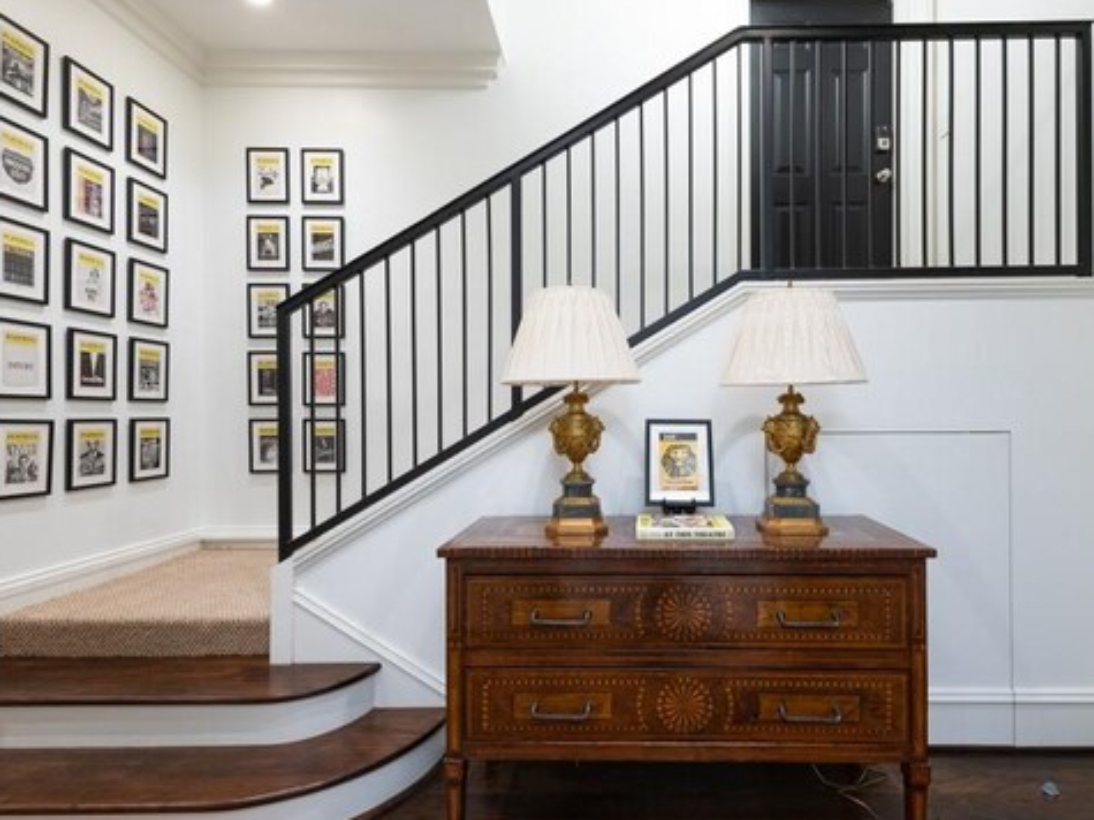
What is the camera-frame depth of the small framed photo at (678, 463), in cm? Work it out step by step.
Edges: (678, 419), (678, 506)
Real size across the view ~ 29.2 cm
Size in pixels = 506 - 419 = 87 px
Focal length ~ 660 px
Depth = focal length * real size / size in pixels = 660 * 29.2 / 87 = 221.5 cm
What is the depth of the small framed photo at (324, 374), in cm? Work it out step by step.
Edges: (324, 351), (324, 406)
Real size across the view ~ 28.1 cm
Size in pixels = 406 - 351 = 55 px
Depth = focal length * real size / size in pixels = 660 * 28.1 / 55 = 337.2 cm
